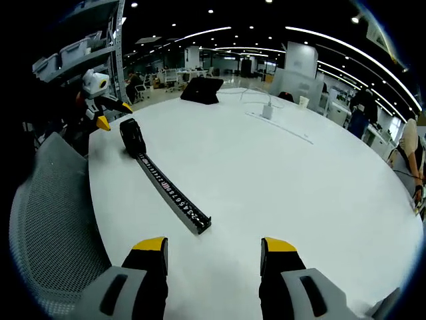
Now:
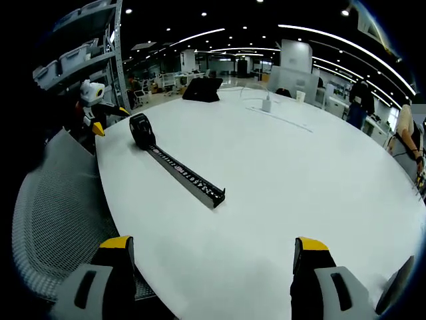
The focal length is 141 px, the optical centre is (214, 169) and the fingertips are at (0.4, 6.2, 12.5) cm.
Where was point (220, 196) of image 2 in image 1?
[205, 223]
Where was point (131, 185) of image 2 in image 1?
[118, 198]
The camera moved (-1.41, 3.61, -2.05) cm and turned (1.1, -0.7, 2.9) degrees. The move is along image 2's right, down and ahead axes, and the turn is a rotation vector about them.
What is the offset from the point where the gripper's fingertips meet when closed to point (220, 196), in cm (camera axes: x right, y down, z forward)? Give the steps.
Match in image 1: (205, 223)
Lens distortion: too large to triangulate
Depth ≈ 20.3 cm
Right of the camera = (x - centre x) · depth / focal length = (220 - 214) · 20.3 / 141 = 0.9 cm
Down from the camera = (y - centre y) · depth / focal length = (196 - 169) · 20.3 / 141 = 3.9 cm
From the fingertips = (right, down, depth) - fingertips = (0.9, 3.9, 20.3) - (0.4, 6.2, 12.5) = (0.5, -2.3, 7.8) cm
Between the fingers? no
